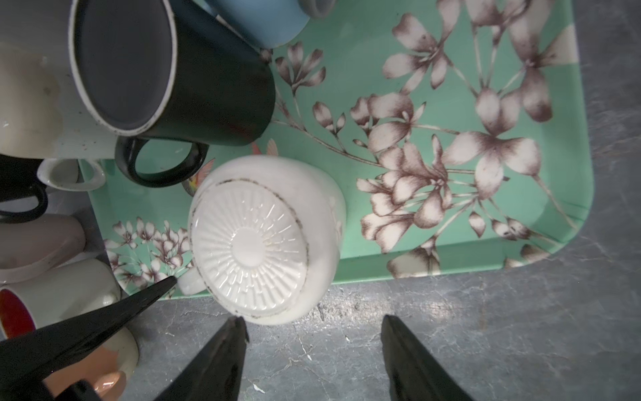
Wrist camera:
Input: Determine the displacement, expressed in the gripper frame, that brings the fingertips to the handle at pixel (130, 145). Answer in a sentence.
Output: To bring the fingertips to the handle at pixel (130, 145), the gripper must move 0.114 metres to the left, 0.052 metres up and 0.080 metres forward.
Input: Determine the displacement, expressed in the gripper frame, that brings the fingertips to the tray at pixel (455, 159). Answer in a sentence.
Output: To bring the fingertips to the tray, the gripper must move 0.103 metres to the right, 0.040 metres up and 0.091 metres forward.
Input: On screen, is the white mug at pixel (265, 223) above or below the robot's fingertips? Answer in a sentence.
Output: The white mug at pixel (265, 223) appears above the robot's fingertips in the photo.
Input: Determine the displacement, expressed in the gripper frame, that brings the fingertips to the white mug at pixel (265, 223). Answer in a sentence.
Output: To bring the fingertips to the white mug at pixel (265, 223), the gripper must move 0.021 metres to the left, 0.030 metres up and 0.029 metres forward.
